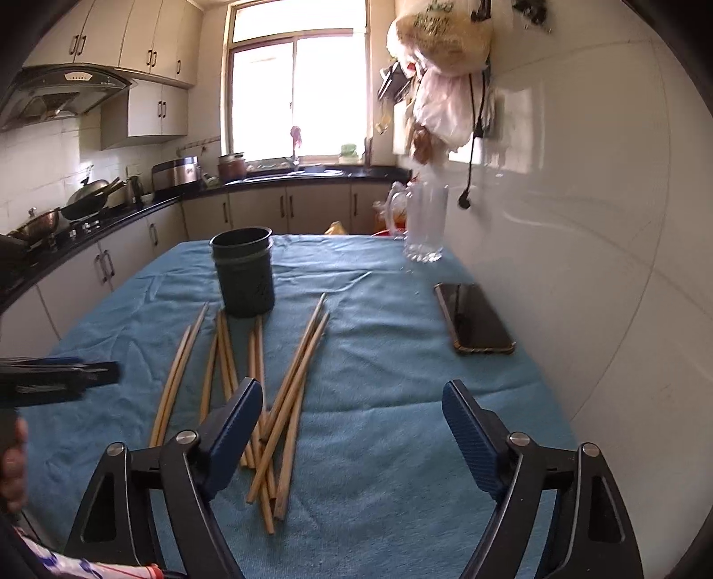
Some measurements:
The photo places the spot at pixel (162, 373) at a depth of 24.8 cm.
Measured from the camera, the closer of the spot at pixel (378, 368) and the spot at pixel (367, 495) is the spot at pixel (367, 495).
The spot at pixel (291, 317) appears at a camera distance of 35.1 cm.
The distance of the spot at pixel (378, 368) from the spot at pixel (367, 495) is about 13.5 cm.
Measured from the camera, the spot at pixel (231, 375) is 24.8 cm away.
